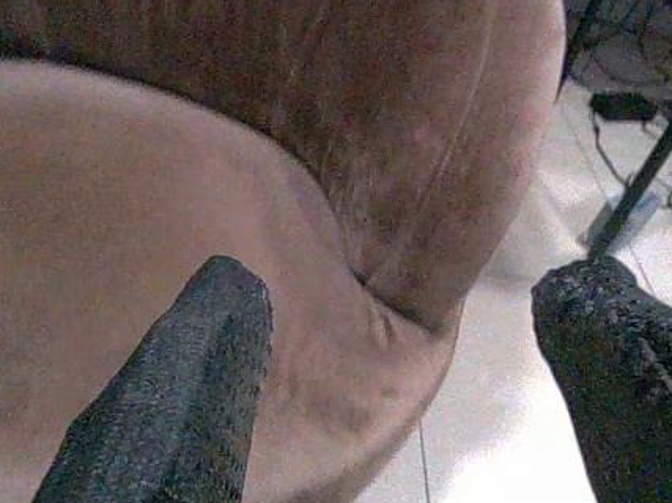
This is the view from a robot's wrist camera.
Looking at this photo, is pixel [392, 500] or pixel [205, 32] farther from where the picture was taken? pixel [392, 500]
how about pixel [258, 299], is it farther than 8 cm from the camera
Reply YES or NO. YES
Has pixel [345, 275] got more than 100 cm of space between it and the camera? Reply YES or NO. NO
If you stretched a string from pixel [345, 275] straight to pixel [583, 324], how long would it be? 55.5 cm
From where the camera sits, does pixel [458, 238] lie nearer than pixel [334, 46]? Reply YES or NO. YES
